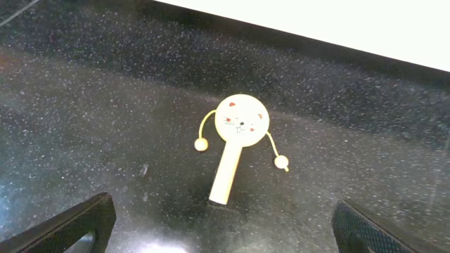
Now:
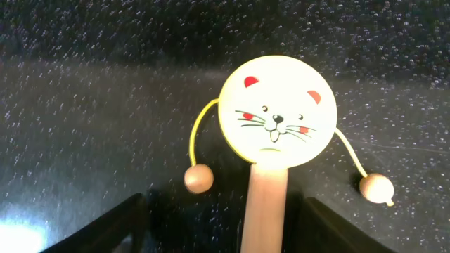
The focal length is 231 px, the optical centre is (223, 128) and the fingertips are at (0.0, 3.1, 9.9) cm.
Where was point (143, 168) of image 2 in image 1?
[174, 136]
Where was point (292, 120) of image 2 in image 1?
[248, 124]
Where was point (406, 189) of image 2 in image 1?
[296, 166]
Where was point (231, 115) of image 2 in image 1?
[221, 118]
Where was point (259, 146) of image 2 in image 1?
[230, 134]
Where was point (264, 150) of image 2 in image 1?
[232, 136]
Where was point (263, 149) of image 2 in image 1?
[232, 135]
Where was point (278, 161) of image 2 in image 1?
[238, 142]
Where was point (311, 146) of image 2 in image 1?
[254, 137]
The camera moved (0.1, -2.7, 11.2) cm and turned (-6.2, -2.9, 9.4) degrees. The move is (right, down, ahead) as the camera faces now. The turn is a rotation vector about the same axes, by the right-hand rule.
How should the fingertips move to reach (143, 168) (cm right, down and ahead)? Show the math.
Match in image 1: (174, 136)
Lens distortion: small
Without the rotation = (174, 136) rotated by (6.2, 2.9, -9.4) degrees = (186, 118)
Shift in y = 118 - 168 = -50 px
Pixels from centre = 118 - 128 = -10 px
Depth = (focal length · move down - pixels from centre · move ahead) / shift = (231 · (-2.7) - (-10) · 11.2) / (-50) = (-623.7 - (-112)) / (-50) = -511.7 / (-50) = 10.2 cm
Right of the camera = (x - centre x) · depth / focal length = (143 - 223) · 10.2 / 231 = -3.5 cm
Down from the camera = (y - centre y) · depth / focal length = (168 - 128) · 10.2 / 231 = 1.8 cm
Offset = (right, down, depth) - fingertips = (-3.5, 1.8, 10.2) - (0.0, 3.1, 9.9) = (-3.5, -1.3, 0.3) cm
If I closed now, would that point be between the fingertips? maybe
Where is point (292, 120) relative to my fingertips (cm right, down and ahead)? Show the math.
Match in image 1: (248, 124)
Lens distortion: small
Without the rotation = (248, 124) rotated by (6.2, 2.9, -9.4) degrees = (257, 94)
Shift in x = 257 - 292 = -35 px
Pixels from centre = 257 - 223 = 34 px
Depth = (focal length · move right - pixels from centre · move ahead) / shift = (231 · 0.1 - 34 · 11.2) / (-35) = (23.1 - 380.8) / (-35) = -357.7 / (-35) = 10.2 cm
Right of the camera = (x - centre x) · depth / focal length = (292 - 223) · 10.2 / 231 = 3.0 cm
Down from the camera = (y - centre y) · depth / focal length = (120 - 128) · 10.2 / 231 = -0.4 cm
Offset = (right, down, depth) - fingertips = (3.0, -0.4, 10.2) - (0.0, 3.1, 9.9) = (3.0, -3.5, 0.3) cm
If I closed now, would that point be between the fingertips? no
